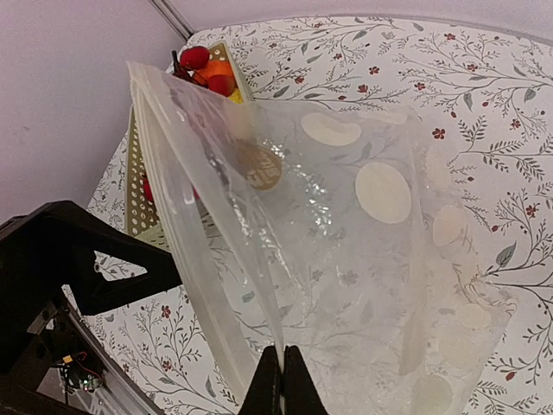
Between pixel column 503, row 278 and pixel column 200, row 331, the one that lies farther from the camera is pixel column 200, row 331.
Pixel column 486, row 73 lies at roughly 30.6 cm from the camera.
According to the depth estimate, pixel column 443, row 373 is 22.1 cm from the camera.
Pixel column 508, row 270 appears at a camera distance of 22.8 cm.
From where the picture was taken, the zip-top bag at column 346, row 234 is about 31.5 cm away.
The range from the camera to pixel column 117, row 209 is 50.2 cm.
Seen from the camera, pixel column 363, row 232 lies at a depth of 30.9 cm.
